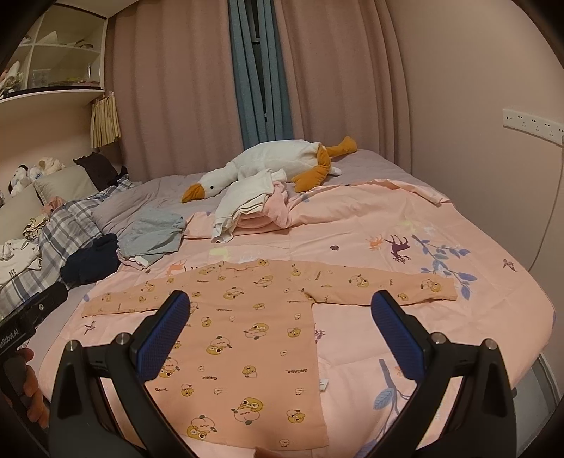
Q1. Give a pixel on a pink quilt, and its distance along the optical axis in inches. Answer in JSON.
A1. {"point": [405, 219], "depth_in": 25.9}

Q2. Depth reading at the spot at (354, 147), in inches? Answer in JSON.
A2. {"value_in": 50.3}

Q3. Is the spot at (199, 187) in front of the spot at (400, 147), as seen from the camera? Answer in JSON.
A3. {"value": true}

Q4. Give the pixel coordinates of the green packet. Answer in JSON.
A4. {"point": null}

